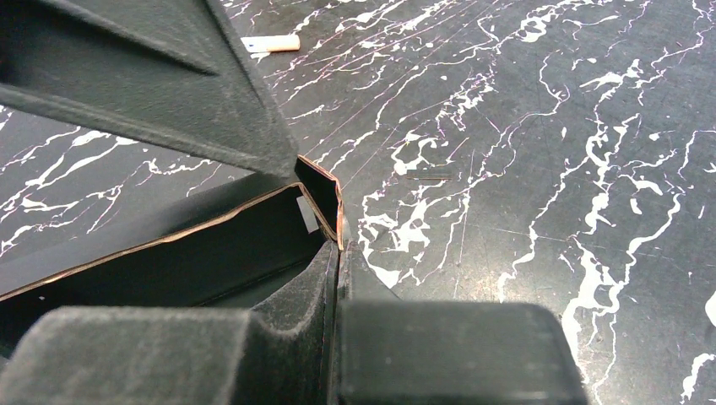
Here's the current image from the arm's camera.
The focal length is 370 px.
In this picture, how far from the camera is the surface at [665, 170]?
235 mm.
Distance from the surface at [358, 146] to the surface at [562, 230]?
143 mm.
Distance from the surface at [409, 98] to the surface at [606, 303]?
192 mm.
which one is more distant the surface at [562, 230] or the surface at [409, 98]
The surface at [409, 98].
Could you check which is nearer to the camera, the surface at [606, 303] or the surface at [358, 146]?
The surface at [606, 303].
